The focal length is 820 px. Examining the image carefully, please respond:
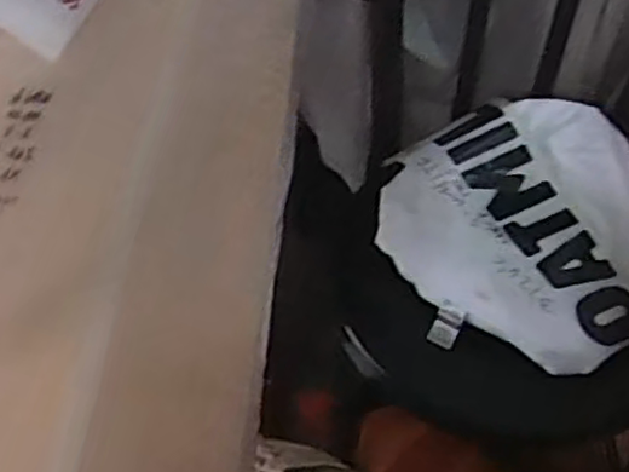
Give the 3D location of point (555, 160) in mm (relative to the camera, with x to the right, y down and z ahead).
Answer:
(266, -83, 908)

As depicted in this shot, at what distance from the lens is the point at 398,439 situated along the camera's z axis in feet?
3.647

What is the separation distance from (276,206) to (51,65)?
0.188m

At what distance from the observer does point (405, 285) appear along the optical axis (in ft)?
2.797

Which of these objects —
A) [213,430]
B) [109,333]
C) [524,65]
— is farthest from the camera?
[524,65]

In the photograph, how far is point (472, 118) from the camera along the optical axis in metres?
0.925

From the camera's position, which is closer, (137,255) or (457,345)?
(137,255)

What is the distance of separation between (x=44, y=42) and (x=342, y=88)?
1.662 feet

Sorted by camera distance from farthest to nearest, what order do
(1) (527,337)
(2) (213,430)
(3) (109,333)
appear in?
(1) (527,337), (3) (109,333), (2) (213,430)

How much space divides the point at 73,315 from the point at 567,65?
2.367 ft

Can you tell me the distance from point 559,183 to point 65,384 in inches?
25.73

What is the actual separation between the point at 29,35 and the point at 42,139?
0.303 ft

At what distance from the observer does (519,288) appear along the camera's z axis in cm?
81.1

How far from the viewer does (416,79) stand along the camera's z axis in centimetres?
99.5

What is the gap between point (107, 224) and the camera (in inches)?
18.07

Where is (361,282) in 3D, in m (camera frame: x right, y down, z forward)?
(0.049, 0.049, 0.863)

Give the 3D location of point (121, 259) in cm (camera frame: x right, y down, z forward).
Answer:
(-10.5, 1.3, 44.4)

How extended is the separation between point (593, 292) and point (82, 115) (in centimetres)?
54.9

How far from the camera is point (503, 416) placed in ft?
2.722

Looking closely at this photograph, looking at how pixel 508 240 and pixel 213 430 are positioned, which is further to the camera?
pixel 508 240

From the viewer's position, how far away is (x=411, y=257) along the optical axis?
86.2 centimetres

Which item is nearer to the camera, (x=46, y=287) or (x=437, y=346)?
(x=46, y=287)

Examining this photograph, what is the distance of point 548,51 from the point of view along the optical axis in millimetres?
960
